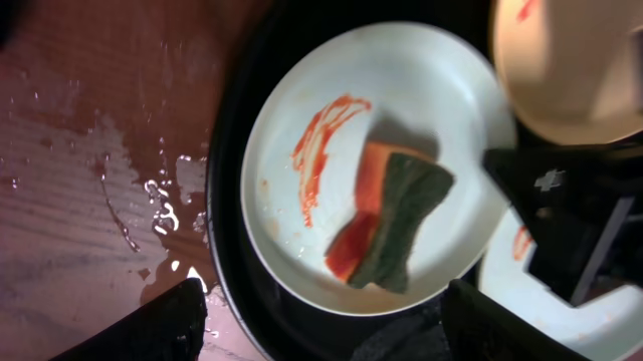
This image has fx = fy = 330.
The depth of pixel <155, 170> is 7.2 in.
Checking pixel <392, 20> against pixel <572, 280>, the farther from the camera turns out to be pixel <392, 20>.
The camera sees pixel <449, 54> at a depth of 7.9 in.
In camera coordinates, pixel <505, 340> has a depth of 2.6 in.
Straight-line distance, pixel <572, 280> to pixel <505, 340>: 4.4 in.
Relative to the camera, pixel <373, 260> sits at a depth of 7.8 in.
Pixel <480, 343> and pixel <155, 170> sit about 6.9 in from each other.
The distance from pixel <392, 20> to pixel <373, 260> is 5.7 in.
